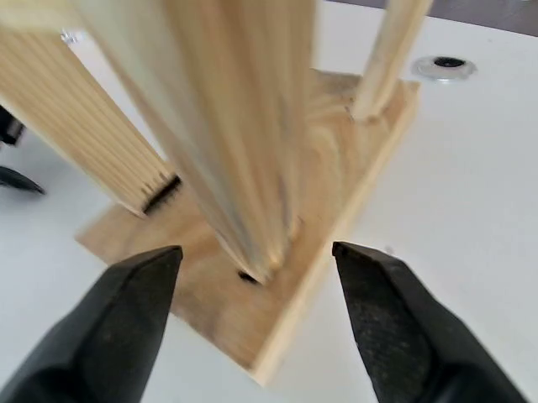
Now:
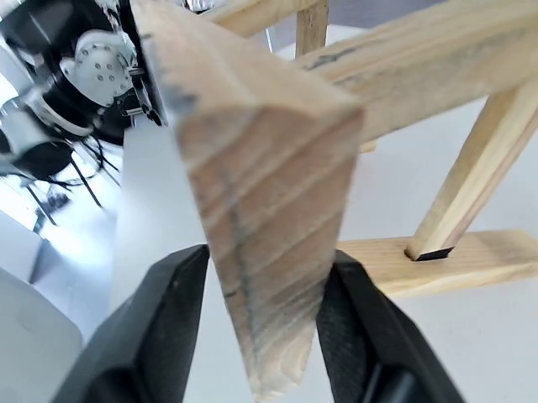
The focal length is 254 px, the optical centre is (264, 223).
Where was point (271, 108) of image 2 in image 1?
moved
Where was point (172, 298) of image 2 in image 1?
on the gripper
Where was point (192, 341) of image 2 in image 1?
on the gripper
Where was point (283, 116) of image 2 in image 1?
moved
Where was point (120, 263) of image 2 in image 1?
out of view
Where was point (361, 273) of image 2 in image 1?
on the gripper
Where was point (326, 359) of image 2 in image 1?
on the gripper
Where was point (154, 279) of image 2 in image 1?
on the gripper
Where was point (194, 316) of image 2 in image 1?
on the gripper
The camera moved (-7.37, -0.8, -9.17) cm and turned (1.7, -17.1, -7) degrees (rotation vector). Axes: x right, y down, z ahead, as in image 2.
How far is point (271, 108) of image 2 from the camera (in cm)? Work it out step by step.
Match in image 1: it moved, so can't triangulate
Depth: about 4.5 cm
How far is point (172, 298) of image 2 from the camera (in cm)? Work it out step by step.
Match in image 1: it moves with the camera, so can't triangulate
Depth: about 6.5 cm
